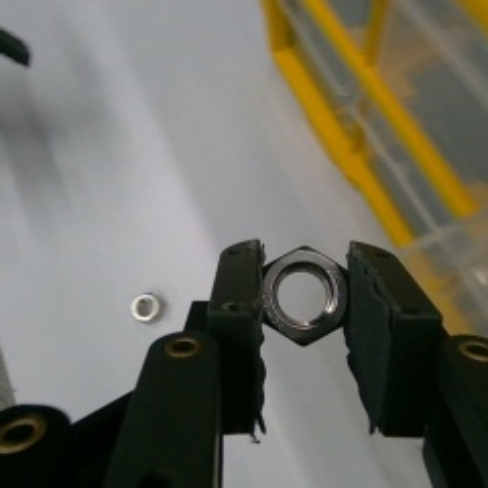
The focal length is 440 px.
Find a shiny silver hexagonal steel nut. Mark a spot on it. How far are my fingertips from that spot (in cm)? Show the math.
Where the fingertips would meet: at (294, 269), depth ≈ 11.2 cm
Shiny silver hexagonal steel nut: at (303, 259), depth ≈ 10.1 cm
Ahead = object depth − fingertip depth = 10.1 − 11.2 = -1.1 cm
Right of the fingertips ≈ 0.1 cm
Down from the fingertips ≈ -0.3 cm
Straight-line distance = √(ahead² + right² + down²) = √((-1.1)² + 0.1² + (-0.3)²) = 1.1 cm
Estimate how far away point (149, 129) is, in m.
0.41
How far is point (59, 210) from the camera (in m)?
0.39
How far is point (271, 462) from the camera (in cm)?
29.8
